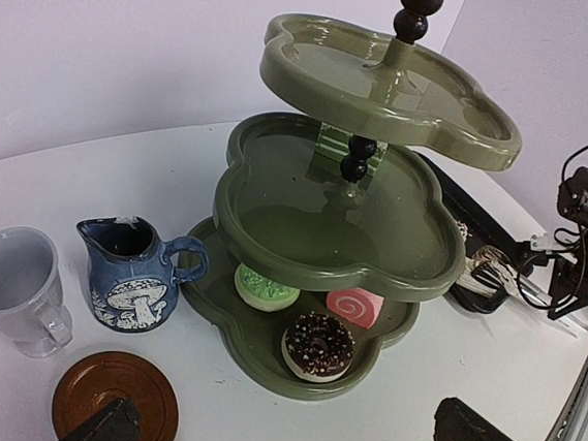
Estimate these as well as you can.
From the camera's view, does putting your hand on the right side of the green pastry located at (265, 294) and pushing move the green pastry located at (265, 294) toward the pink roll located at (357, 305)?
No
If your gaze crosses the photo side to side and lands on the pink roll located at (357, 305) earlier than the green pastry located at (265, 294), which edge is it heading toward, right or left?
Left
